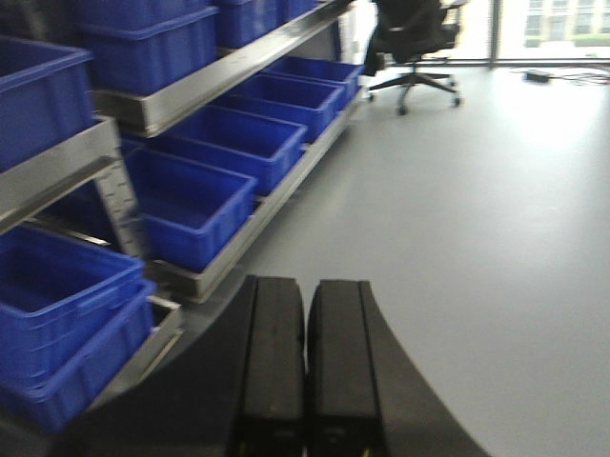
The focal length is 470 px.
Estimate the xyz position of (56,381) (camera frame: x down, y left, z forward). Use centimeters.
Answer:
(30.8, 41.8, 86.8)

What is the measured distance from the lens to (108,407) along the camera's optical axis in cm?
7.5

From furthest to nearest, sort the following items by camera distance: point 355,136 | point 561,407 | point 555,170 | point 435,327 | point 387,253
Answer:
point 355,136
point 555,170
point 387,253
point 435,327
point 561,407

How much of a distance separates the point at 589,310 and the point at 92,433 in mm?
1623

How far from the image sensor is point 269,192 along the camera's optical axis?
6.493 feet

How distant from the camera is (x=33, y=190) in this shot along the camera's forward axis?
890 millimetres

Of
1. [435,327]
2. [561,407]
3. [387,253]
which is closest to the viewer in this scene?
[561,407]

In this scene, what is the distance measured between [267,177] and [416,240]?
2.071 ft

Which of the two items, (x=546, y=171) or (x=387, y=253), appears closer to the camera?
(x=387, y=253)

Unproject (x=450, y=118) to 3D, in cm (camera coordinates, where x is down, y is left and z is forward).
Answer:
(-50.8, -89.2, 273.3)

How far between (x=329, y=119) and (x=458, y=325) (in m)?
1.463

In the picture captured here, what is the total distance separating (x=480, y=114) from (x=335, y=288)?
2.869 meters

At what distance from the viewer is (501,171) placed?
7.030 ft

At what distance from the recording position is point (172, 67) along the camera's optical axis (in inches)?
54.27

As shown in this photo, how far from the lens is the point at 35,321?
0.770 m

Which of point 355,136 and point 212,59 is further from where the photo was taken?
point 355,136

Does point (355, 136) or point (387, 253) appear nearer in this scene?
point (387, 253)

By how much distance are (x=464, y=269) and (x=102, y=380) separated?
1161 millimetres

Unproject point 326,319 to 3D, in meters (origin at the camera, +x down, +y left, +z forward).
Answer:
(0.024, -0.007, 0.102)

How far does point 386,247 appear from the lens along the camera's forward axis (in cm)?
178.0

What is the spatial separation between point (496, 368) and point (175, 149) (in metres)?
1.481

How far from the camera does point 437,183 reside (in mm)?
2127

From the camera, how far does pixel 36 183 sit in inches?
34.30
